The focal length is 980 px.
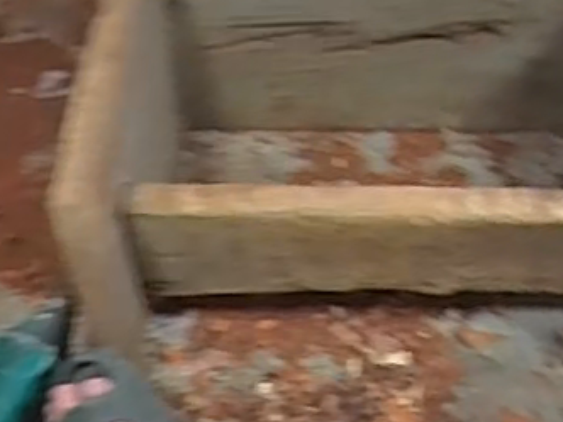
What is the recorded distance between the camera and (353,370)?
0.753 m

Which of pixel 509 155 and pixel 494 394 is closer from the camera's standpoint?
pixel 494 394

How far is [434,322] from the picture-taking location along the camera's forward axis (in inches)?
30.87

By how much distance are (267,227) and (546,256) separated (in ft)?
0.639

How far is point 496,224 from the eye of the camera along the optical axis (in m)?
0.646

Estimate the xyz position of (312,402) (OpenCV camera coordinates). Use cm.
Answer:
(2.4, 14.3, 73.3)

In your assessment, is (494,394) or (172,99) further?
(172,99)

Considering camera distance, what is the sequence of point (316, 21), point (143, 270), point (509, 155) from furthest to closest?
point (509, 155) → point (316, 21) → point (143, 270)

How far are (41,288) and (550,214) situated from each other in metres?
0.408

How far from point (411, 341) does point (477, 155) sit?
21.0cm

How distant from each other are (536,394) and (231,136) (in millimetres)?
364

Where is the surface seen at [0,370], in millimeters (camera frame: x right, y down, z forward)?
(-196, 112, 700)

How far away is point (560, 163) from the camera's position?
0.903m

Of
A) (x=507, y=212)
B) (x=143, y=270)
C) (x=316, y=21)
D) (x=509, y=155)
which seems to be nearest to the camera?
(x=507, y=212)

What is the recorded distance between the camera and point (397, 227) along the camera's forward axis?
647 millimetres

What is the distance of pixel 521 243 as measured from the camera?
661 millimetres

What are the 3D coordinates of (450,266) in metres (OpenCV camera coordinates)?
(0.120, 0.040, 0.693)

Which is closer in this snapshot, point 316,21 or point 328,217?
point 328,217

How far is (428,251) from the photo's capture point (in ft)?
2.218

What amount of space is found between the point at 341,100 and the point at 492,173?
152 millimetres

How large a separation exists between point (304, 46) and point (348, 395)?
301mm

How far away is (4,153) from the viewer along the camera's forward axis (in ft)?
3.008

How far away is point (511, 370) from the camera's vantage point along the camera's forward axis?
0.748m
